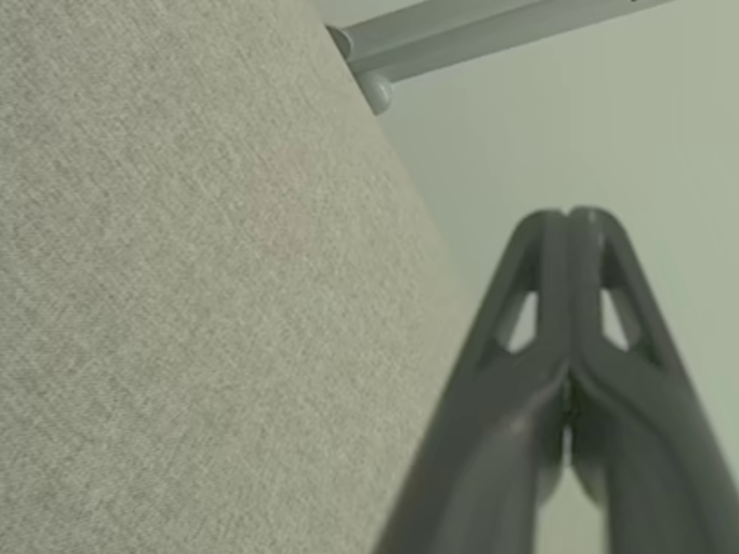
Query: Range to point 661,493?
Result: 6.9 cm
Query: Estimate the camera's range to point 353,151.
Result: 37.9 cm
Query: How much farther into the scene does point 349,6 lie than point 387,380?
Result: 35.0 cm
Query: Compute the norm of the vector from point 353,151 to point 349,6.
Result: 36.4 cm
